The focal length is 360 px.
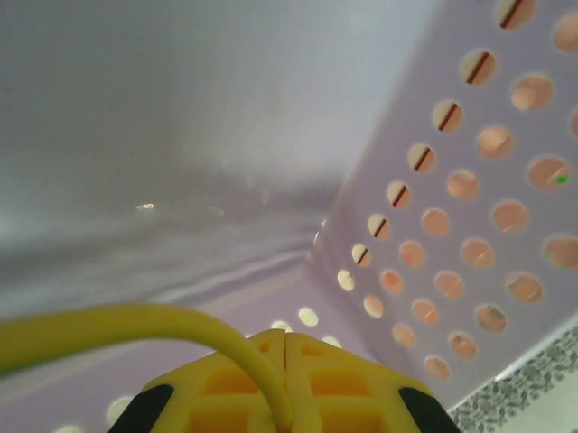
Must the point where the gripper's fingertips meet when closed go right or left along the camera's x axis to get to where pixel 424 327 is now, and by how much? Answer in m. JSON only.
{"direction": "right", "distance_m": 0.056}

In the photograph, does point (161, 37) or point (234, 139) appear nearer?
point (161, 37)

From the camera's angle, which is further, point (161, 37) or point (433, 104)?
point (433, 104)

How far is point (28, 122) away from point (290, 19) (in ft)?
0.18

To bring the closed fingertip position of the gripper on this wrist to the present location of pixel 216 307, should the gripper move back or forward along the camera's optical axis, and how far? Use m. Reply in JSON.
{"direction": "forward", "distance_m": 0.048}

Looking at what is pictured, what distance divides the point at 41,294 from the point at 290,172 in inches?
2.95

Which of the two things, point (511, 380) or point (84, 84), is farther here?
point (511, 380)

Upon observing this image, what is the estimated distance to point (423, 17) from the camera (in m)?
0.11

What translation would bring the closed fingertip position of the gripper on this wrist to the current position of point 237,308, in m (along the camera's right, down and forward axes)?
(-0.020, 0.004, 0.060)

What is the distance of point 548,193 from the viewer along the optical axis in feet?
0.36

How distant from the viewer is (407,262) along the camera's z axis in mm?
145

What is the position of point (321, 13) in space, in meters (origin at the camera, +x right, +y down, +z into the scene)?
(0.009, -0.047, 0.081)

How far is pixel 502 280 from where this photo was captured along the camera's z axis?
4.79 inches

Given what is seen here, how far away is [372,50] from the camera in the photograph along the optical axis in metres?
0.10

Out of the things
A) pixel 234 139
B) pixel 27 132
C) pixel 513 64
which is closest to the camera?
pixel 27 132

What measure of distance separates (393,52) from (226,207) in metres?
0.07

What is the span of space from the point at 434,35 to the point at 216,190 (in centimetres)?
8.7

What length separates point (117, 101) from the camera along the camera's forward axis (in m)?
0.07

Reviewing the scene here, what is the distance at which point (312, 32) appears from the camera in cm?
8.3

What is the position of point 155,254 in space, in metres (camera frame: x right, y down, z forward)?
(-0.036, 0.010, 0.100)

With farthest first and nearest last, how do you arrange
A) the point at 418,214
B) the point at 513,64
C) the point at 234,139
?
the point at 418,214 → the point at 513,64 → the point at 234,139

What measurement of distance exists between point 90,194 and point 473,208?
0.12 metres

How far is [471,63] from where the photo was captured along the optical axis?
0.12 metres

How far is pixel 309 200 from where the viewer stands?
134mm

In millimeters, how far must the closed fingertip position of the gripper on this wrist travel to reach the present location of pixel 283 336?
10

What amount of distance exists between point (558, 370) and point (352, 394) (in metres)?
0.80

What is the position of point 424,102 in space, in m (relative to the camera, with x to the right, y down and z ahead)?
(0.051, -0.042, 0.127)
